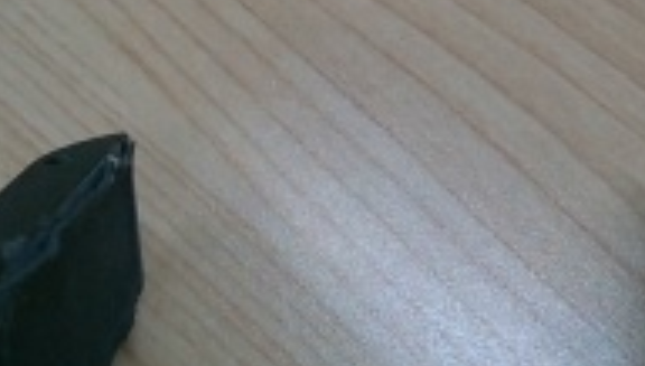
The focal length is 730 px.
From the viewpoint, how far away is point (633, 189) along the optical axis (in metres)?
0.107

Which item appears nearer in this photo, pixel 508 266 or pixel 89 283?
pixel 89 283

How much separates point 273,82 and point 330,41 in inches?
0.48

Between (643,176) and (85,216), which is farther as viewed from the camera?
(643,176)

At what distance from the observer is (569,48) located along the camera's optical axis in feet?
0.389

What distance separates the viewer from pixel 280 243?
107 millimetres

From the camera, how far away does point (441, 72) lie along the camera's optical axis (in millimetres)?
118

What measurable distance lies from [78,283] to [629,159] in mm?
81

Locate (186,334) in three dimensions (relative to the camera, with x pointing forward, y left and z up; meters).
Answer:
(0.102, 0.018, -0.020)

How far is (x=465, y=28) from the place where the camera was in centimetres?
12.1

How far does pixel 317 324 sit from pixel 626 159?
0.053m

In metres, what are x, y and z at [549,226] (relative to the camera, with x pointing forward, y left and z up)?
(0.106, -0.033, -0.006)

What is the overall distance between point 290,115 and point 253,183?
13 mm

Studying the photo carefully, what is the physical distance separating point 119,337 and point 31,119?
4.5cm

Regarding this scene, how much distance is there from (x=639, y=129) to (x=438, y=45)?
0.114 ft

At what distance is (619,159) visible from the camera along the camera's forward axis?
110mm

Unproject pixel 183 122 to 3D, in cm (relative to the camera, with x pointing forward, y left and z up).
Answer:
(11.6, 2.2, 1.0)

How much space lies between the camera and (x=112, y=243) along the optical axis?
0.081 meters

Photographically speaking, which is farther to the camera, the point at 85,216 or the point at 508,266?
the point at 508,266

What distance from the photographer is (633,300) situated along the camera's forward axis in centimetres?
10.1

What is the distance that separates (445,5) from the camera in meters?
0.123
